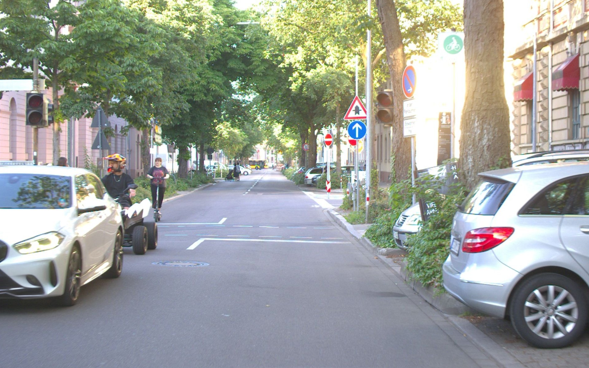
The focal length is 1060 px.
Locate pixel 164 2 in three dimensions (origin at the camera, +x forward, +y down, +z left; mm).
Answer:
(50061, -8526, 6141)

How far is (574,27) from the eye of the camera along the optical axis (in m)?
30.5

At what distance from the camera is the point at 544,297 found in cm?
871

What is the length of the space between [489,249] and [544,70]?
24082 mm

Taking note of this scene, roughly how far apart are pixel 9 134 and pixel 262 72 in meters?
28.6

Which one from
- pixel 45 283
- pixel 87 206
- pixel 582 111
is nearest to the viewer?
pixel 45 283

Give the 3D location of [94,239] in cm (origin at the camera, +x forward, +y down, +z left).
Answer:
(1155, 60, 218)

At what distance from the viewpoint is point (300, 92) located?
69123mm

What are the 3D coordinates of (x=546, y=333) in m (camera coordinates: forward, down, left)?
(8.75, 1.23, -2.08)

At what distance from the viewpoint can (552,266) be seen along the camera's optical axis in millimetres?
8719

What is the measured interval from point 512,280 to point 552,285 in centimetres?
33

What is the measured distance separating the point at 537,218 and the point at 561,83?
23.9 metres

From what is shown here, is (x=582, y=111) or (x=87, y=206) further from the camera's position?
(x=582, y=111)

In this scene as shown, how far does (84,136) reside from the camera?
6178 cm

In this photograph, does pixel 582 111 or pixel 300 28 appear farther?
pixel 300 28

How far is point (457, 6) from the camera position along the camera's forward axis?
119 feet

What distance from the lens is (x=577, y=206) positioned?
8.79 metres

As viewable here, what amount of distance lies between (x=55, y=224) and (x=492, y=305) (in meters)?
4.62

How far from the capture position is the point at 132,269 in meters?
14.1

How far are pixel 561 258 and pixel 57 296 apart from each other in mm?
5022

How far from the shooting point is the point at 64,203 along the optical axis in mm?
12014

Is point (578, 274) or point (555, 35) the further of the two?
point (555, 35)

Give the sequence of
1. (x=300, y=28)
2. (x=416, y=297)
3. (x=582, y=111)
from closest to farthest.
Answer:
(x=416, y=297), (x=582, y=111), (x=300, y=28)
